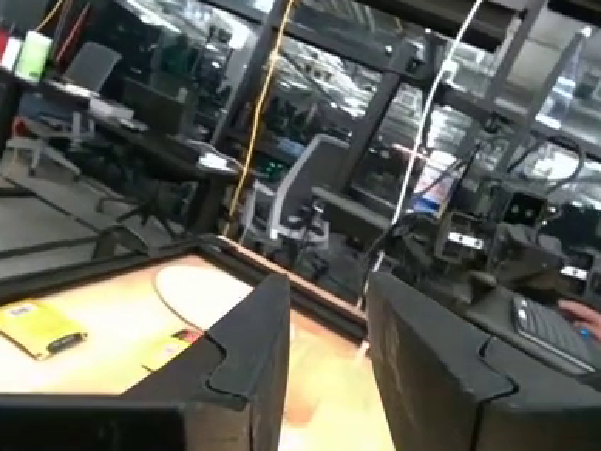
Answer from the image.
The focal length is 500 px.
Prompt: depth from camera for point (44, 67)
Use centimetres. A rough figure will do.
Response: approximately 239cm

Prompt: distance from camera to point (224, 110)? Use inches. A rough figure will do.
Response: approximately 137in

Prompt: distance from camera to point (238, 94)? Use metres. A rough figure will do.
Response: approximately 3.45m

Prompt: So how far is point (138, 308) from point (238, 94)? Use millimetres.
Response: approximately 3069mm

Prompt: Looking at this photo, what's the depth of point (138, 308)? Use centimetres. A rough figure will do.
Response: approximately 57cm

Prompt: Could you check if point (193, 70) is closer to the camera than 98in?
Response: no

